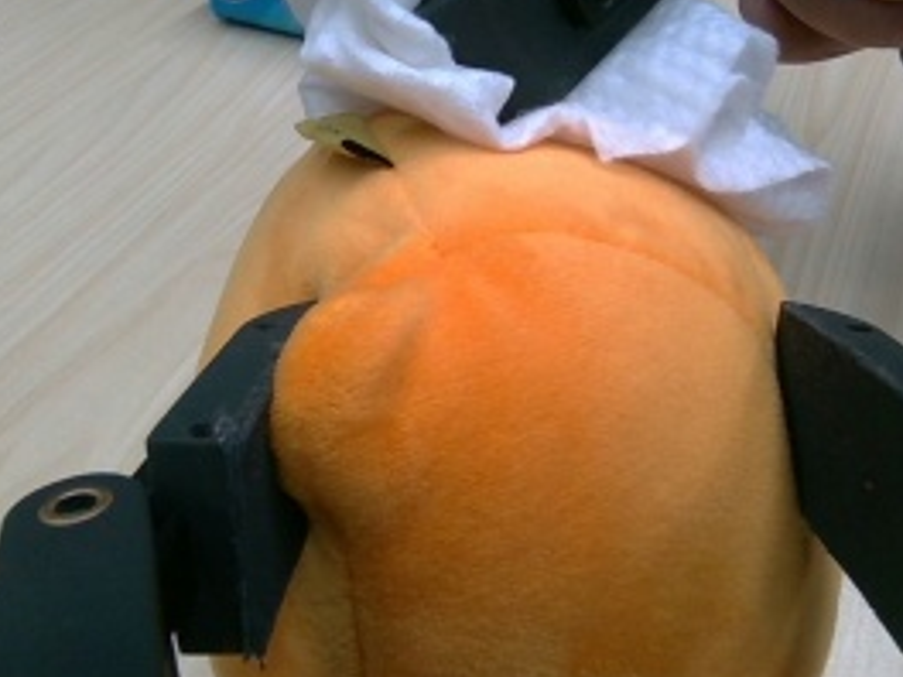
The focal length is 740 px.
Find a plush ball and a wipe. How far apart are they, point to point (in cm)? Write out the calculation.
Plush ball: at (562, 562), depth ≈ 7.3 cm
Wipe: at (665, 111), depth ≈ 10.7 cm
Difference across the image ≈ 5.7 cm
Depth difference = 10.7 - 7.3 = 3.4 cm
Distance = √(difference across the image² + depth difference²) = √(5.7² + 3.4²) = 6.6 cm
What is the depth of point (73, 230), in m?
0.282
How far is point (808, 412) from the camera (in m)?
0.088
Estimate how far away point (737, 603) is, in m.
0.079
